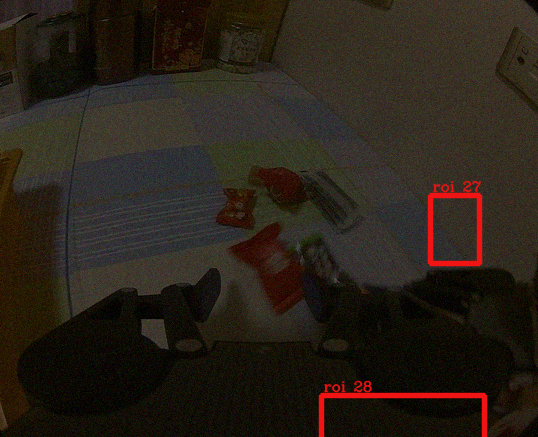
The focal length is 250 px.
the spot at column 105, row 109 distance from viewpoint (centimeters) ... 32
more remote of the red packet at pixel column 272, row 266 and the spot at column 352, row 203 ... spot at column 352, row 203
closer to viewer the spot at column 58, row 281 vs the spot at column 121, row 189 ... spot at column 58, row 281
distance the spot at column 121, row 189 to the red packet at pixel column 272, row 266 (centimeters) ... 17
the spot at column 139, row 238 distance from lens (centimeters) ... 21
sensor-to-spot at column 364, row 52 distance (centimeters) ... 37
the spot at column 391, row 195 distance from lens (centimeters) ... 34
